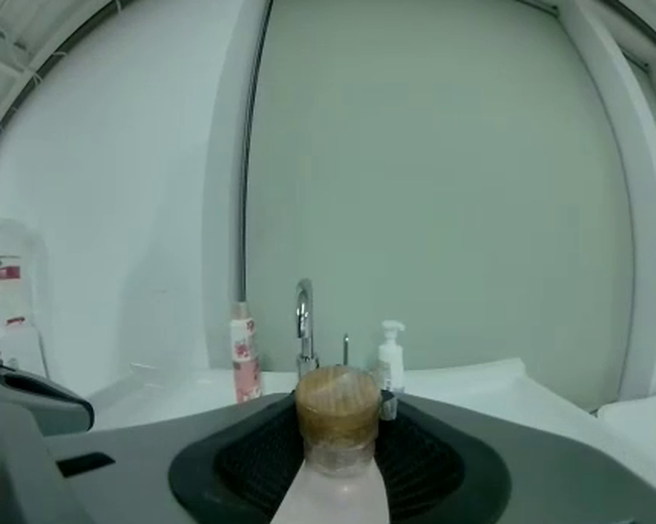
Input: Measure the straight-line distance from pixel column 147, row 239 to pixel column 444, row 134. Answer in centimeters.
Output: Just about 90.1 centimeters.
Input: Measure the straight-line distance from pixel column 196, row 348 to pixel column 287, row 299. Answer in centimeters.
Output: Just about 27.2 centimeters.
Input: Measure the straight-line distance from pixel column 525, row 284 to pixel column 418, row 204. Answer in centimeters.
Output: Just about 42.0 centimeters.
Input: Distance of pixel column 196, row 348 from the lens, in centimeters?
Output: 50.3 centimeters from the camera.
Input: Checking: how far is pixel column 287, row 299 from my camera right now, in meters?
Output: 0.640 meters or so.
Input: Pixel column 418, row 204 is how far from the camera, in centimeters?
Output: Pixel column 418, row 204 sits about 61.6 centimeters away.
